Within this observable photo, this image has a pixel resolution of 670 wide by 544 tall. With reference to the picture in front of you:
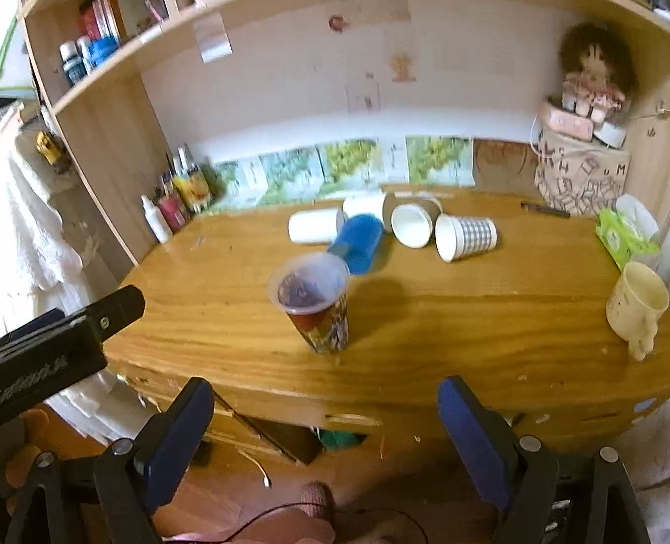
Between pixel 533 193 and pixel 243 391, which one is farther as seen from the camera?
pixel 533 193

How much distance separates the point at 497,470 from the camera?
64 millimetres

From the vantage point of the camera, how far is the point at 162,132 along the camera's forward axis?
708mm

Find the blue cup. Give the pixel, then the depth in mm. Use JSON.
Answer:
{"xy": [357, 243], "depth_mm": 460}

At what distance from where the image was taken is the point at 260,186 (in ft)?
2.627

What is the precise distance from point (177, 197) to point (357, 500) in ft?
3.409

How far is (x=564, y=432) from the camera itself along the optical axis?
348 mm

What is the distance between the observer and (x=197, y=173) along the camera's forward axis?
72.8 centimetres

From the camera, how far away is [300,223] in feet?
1.785

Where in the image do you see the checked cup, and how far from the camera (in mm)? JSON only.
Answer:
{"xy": [465, 236], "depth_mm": 433}

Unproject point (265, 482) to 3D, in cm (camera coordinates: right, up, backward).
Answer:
(-23.8, -72.1, -87.0)

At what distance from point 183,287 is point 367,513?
844 mm

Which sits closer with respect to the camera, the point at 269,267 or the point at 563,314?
the point at 563,314

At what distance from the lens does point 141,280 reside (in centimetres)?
61.0

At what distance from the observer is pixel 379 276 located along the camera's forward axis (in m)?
0.480

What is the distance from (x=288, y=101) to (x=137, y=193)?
431 millimetres

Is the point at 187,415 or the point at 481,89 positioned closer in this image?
the point at 187,415

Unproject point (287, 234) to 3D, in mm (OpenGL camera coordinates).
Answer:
(-94, 76, -615)

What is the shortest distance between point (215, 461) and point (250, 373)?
871 mm
